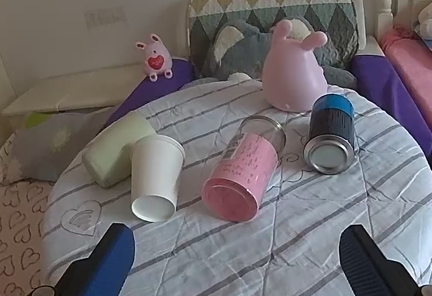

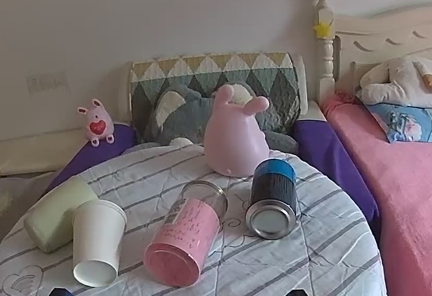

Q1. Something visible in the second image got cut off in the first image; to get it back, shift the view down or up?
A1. Up

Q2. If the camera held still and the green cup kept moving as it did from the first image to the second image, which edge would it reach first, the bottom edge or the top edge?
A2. The bottom edge

